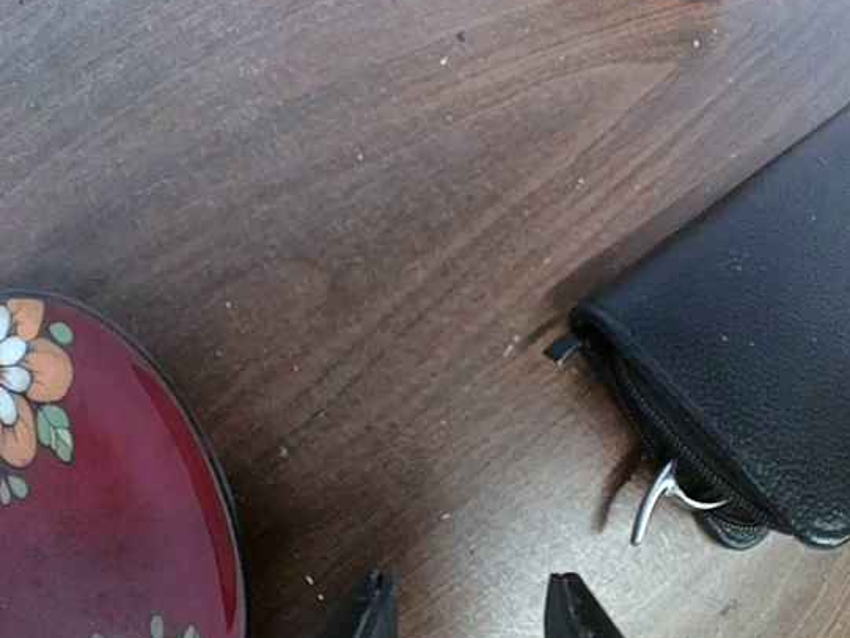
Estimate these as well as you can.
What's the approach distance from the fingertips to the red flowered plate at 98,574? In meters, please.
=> Roughly 0.012 meters
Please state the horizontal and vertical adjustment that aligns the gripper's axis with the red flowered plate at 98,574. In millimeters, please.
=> Left by 108 millimeters and down by 28 millimeters
